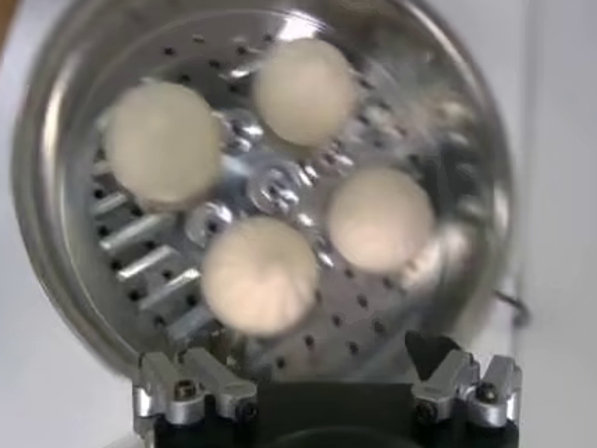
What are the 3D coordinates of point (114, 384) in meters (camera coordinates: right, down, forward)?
(-0.165, 0.144, 0.404)

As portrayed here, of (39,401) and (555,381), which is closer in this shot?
(39,401)

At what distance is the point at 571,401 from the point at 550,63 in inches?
16.11

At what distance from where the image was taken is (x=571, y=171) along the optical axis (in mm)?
535

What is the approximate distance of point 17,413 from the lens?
1.257 feet

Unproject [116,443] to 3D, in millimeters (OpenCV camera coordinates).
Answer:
(-161, 193, 396)

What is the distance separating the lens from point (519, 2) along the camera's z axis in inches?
22.78

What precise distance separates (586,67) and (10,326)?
68.1 cm

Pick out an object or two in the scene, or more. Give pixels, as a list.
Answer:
- baozi (260,276)
- steamer (478,127)

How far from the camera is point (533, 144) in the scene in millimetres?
551

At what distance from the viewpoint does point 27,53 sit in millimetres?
428

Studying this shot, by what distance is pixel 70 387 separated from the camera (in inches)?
15.55

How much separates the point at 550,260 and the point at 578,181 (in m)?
0.097

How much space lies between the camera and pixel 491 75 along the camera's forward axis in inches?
21.67

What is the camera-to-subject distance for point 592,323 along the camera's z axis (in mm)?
527

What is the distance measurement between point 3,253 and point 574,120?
0.632 metres

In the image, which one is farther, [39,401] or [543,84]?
[543,84]
